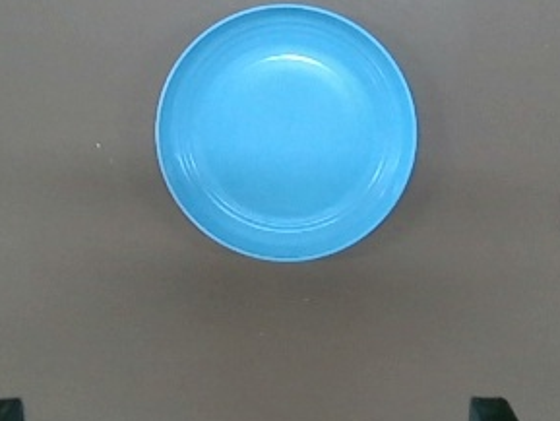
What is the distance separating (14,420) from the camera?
0.503 ft

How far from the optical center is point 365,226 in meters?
0.584

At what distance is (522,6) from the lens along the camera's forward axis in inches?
21.97

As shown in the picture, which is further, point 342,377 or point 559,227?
point 342,377

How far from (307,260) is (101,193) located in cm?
17.5

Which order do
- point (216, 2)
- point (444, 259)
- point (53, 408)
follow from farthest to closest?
1. point (53, 408)
2. point (444, 259)
3. point (216, 2)

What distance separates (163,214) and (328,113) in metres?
0.156

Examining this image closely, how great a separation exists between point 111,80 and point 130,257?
0.474 ft

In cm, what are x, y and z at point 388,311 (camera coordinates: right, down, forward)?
(8.9, 8.1, 62.5)

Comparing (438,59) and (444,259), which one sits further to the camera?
(444,259)

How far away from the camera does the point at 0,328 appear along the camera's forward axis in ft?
2.115

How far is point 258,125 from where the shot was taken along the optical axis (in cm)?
58.6

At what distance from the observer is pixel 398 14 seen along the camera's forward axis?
1.851 ft

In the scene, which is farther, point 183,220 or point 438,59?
point 183,220

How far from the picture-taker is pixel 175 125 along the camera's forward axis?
57.7 centimetres

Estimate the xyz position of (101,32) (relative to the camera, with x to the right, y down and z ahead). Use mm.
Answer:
(-139, -139, 578)

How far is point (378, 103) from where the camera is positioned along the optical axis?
22.59 inches

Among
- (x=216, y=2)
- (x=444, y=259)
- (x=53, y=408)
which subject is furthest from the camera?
(x=53, y=408)

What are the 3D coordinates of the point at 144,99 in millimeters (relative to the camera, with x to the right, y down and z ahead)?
(-107, -88, 590)

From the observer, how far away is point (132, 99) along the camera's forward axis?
0.591m

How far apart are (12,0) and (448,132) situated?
14.03 inches

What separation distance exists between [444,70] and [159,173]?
0.239 meters

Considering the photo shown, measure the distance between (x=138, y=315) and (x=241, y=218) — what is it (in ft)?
0.403
